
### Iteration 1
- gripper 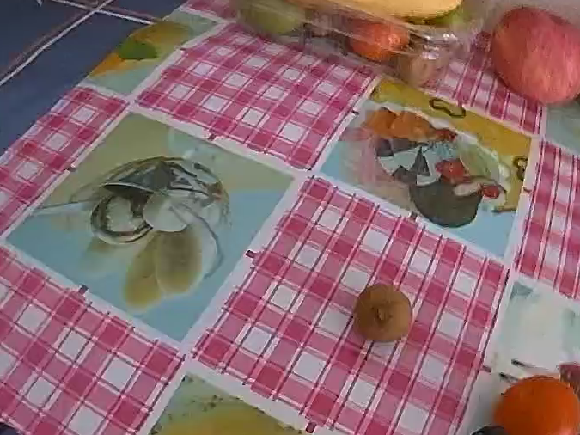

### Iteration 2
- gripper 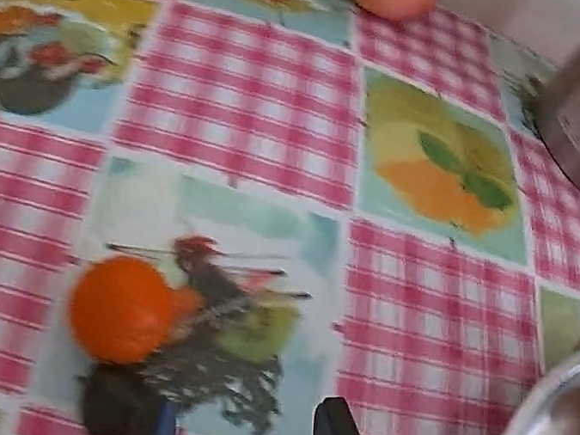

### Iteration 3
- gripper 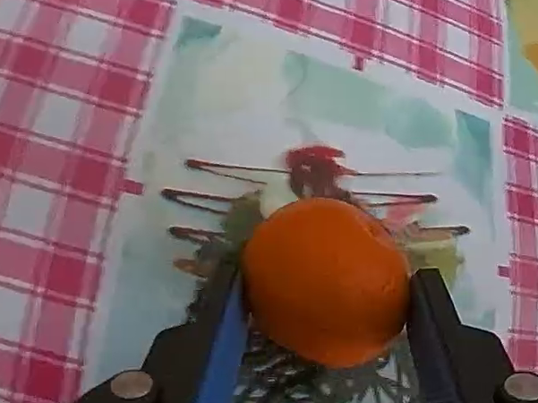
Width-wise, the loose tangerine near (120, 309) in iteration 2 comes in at 3.9 cm.
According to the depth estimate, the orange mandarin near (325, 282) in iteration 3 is 10.9 cm from the camera.
